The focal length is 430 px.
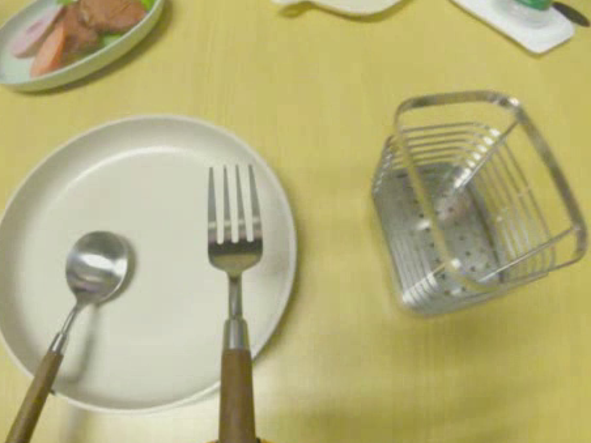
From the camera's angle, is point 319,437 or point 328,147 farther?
point 328,147

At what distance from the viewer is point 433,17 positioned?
15.54 inches

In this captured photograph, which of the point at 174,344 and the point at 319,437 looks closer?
the point at 319,437

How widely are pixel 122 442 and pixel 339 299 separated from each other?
0.17m

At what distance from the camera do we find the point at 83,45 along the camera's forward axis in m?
0.35

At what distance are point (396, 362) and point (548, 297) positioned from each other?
0.402 ft

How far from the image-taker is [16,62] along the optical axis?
37.2cm

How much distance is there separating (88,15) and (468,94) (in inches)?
14.70

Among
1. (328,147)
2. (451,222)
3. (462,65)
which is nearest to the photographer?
(451,222)

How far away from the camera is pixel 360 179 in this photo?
29.6 centimetres

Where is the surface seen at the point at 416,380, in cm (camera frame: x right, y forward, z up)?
(7.4, 23.0, -10.5)

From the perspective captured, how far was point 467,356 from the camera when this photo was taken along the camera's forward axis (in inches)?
9.32

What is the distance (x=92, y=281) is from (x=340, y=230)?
0.543 ft

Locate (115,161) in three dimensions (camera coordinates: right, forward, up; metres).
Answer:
(-0.132, 0.298, 0.055)

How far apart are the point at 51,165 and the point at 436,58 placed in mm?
345

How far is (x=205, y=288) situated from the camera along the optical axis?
10.08 inches

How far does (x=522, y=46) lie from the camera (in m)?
0.37

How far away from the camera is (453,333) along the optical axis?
24.4 centimetres

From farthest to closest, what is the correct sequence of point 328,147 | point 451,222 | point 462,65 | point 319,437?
point 462,65, point 328,147, point 451,222, point 319,437

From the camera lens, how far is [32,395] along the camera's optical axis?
18.9 cm

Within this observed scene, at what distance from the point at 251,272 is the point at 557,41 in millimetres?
446

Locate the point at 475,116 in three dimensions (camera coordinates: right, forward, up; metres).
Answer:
(0.151, 0.328, 0.104)

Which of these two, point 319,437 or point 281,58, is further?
point 281,58
